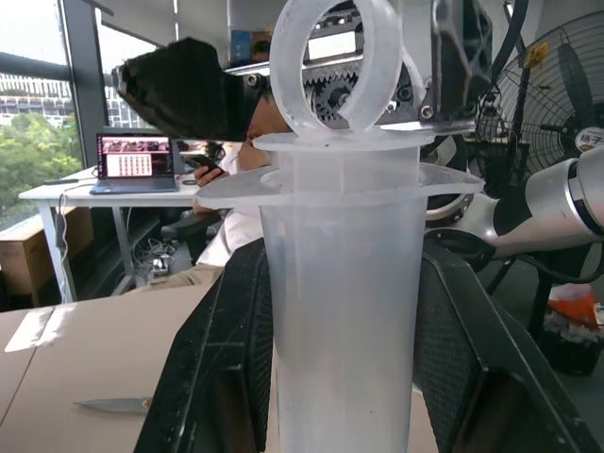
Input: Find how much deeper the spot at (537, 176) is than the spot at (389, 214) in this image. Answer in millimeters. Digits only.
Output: 227
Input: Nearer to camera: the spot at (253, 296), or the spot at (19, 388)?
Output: spot at (253, 296)
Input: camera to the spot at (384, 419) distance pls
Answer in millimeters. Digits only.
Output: 88
